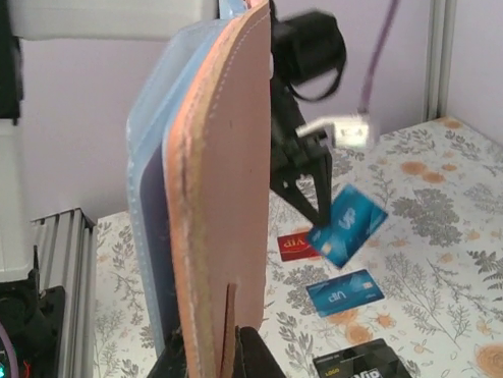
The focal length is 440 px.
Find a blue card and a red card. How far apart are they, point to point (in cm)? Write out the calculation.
Blue card: pixel (346, 291), depth ≈ 56.1 cm
Red card: pixel (290, 252), depth ≈ 64.0 cm
Gap in the image plane ≈ 7.1 cm
Depth gap = 64.0 − 56.1 = 7.9 cm
Distance = √(gap in the image plane² + depth gap²) = √(7.1² + 7.9²) = 10.6 cm
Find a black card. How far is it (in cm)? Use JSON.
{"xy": [365, 376], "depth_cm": 46.6}
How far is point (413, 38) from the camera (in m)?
0.79
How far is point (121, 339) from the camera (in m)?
0.58
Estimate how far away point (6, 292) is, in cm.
49.1
